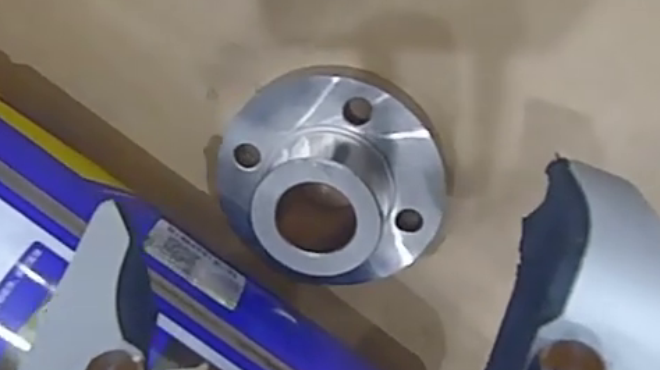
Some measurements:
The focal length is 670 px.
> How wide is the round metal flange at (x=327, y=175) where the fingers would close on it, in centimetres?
My estimate is 5.0 centimetres.
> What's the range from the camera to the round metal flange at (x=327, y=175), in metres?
It's roughly 0.146 metres from the lens.
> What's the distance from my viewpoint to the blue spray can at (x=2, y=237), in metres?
0.132 metres from the camera.
